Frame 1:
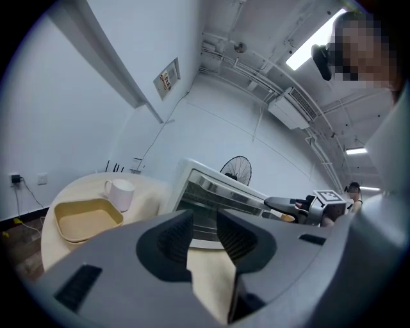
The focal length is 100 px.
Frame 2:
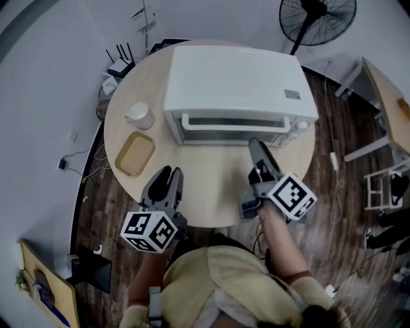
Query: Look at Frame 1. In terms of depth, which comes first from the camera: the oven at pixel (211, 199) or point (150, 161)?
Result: The oven at pixel (211, 199)
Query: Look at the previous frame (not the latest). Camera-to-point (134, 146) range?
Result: Approx. 1.26 m
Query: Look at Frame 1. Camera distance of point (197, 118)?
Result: Approx. 1.79 m
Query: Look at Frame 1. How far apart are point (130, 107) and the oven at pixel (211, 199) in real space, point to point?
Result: Approx. 1.32 m
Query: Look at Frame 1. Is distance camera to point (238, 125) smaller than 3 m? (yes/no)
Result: Yes
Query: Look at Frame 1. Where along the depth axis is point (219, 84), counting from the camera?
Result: Approx. 1.84 m
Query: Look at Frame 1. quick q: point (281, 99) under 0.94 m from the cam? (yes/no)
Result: No
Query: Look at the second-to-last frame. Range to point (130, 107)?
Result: Approx. 0.87 m
